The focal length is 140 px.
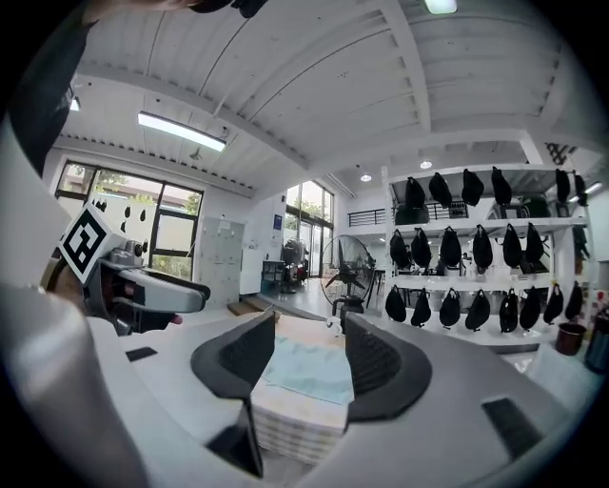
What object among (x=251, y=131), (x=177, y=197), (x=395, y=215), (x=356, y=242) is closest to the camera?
(x=395, y=215)

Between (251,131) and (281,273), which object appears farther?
(281,273)

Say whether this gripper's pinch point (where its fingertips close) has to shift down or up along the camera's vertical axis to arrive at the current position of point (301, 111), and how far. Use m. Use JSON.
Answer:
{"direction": "up", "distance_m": 1.666}

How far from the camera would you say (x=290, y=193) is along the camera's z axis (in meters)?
5.035

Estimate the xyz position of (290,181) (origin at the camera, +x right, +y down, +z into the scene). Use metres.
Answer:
(-0.345, -1.235, 2.800)

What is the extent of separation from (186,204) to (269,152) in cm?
228.9

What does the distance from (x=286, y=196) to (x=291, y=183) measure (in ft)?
6.526

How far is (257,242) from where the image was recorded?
376.3 cm

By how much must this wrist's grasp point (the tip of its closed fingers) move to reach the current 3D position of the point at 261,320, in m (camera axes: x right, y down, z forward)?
(-0.023, -0.001, -0.022)

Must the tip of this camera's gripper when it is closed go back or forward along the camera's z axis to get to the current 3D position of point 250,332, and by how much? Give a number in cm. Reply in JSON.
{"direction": "back", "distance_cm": 3.8}

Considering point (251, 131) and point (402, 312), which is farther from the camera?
point (251, 131)

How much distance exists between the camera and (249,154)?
88.24 inches

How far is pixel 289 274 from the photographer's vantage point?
14.108 feet

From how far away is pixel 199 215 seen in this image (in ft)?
9.332

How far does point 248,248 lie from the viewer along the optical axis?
3.383 meters

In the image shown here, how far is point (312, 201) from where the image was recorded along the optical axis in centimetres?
587.4

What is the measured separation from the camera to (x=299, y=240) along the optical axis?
16.631ft

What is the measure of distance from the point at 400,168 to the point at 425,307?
5961 millimetres

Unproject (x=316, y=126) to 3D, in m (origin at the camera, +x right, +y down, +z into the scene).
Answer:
(0.120, -1.582, 1.654)

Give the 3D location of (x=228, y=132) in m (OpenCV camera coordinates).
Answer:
(-1.165, -1.612, 1.667)

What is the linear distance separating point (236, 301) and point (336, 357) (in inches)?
118.38

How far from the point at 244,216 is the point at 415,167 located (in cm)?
635.8

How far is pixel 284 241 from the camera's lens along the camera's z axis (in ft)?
15.169

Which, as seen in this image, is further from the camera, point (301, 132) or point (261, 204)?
point (261, 204)

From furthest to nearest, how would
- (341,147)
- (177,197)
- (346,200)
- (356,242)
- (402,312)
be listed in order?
(346,200), (177,197), (341,147), (356,242), (402,312)

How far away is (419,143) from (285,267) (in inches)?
163.56

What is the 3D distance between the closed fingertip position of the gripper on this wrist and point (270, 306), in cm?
287.9
